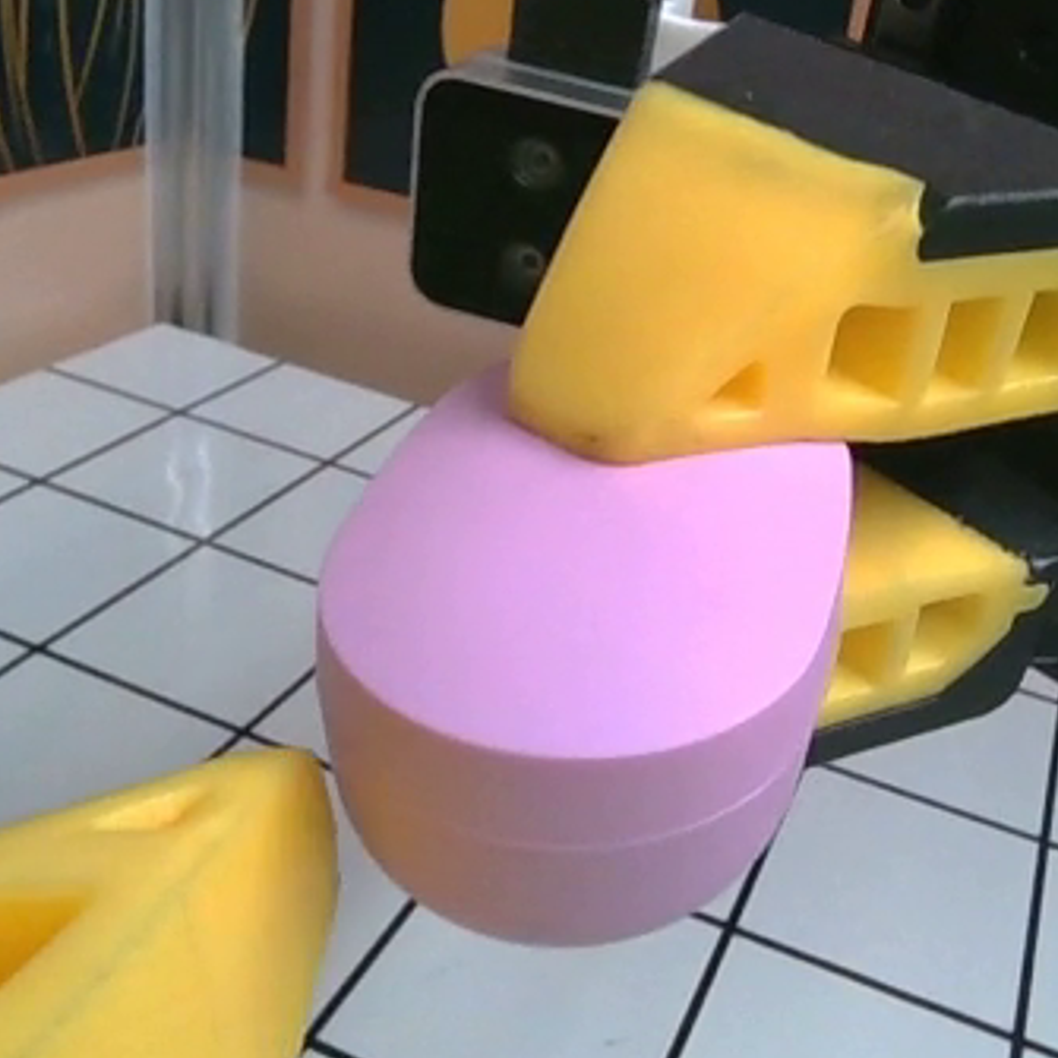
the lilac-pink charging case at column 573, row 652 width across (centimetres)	4
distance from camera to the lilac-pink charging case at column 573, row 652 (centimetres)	9
